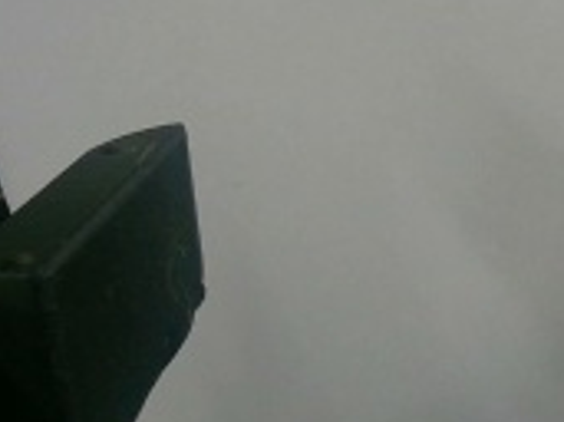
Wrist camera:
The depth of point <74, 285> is 0.075 metres.
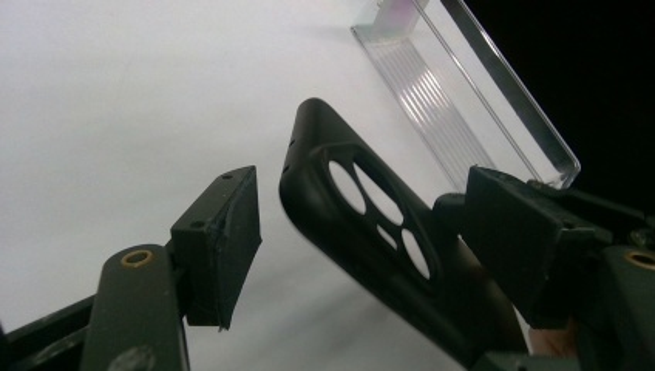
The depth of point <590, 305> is 0.067 metres.
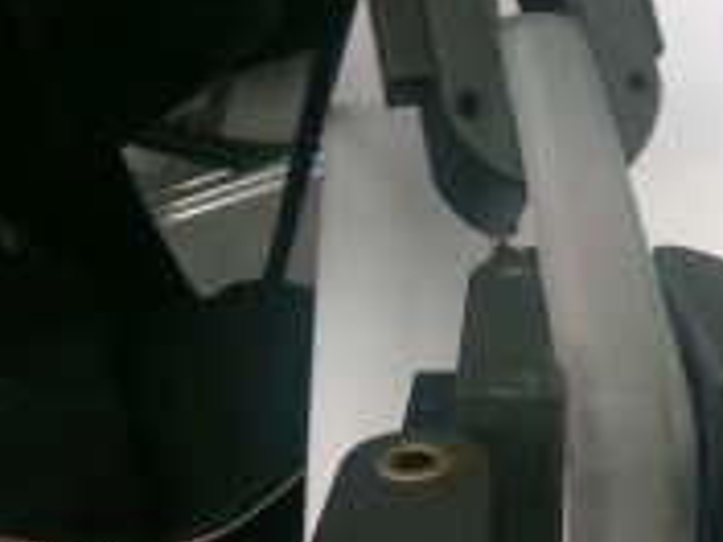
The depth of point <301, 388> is 0.335 metres.
